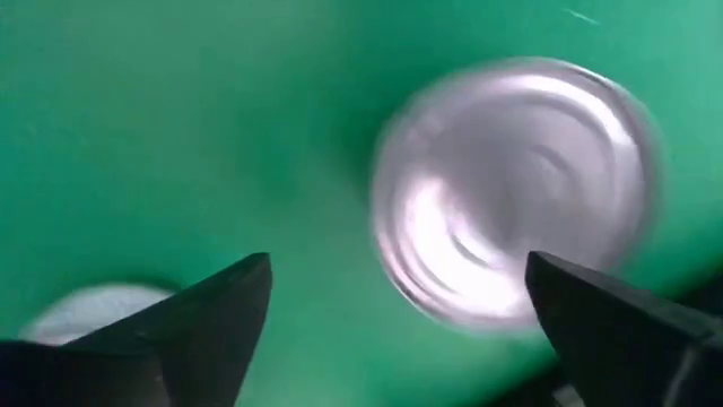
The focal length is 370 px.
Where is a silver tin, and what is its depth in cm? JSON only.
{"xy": [513, 173], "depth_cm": 14.3}
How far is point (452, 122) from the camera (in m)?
0.135
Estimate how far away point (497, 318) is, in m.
0.168
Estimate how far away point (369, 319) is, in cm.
17.0
